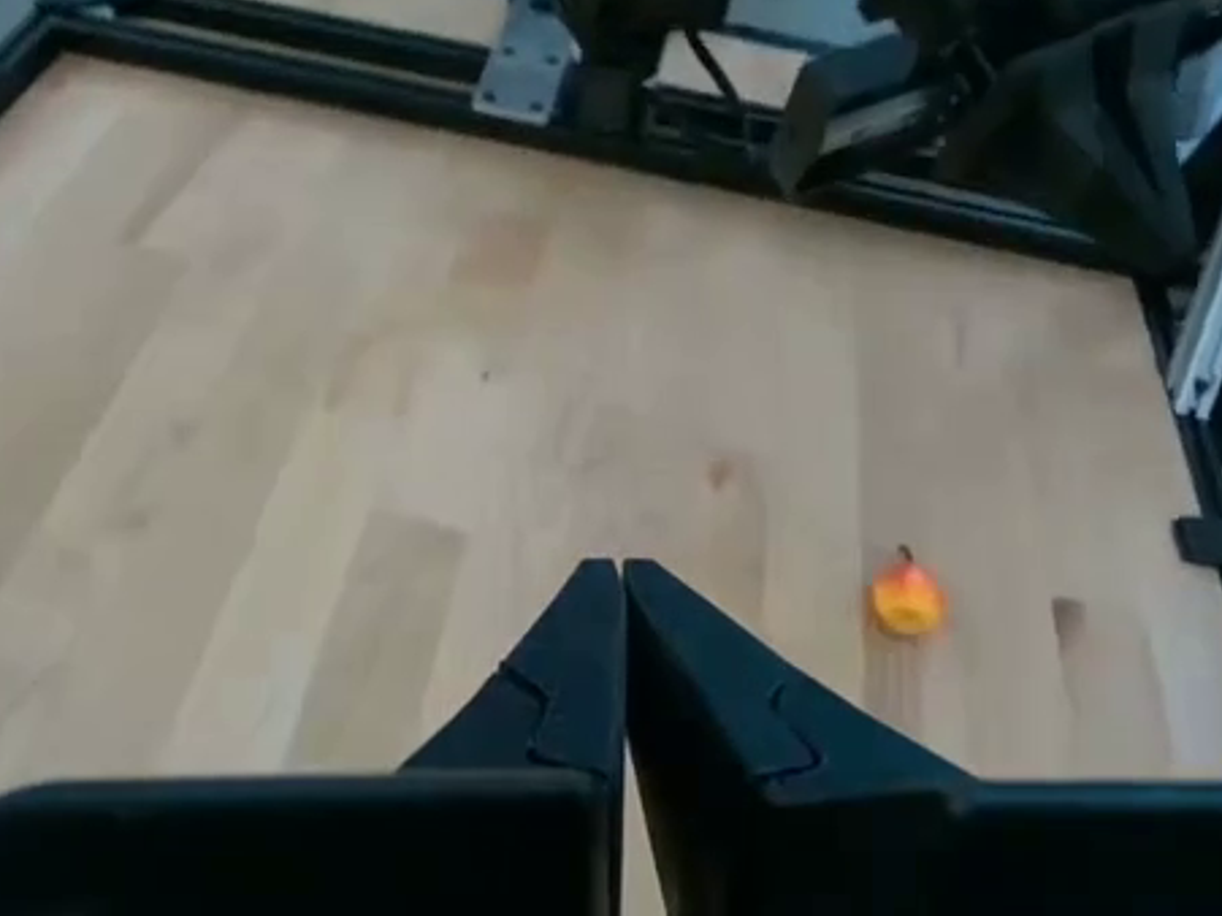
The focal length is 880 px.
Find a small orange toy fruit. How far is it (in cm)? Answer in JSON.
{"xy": [909, 602], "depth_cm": 39.1}
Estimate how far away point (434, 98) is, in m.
0.567
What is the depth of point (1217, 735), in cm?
39.2
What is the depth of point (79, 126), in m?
0.541
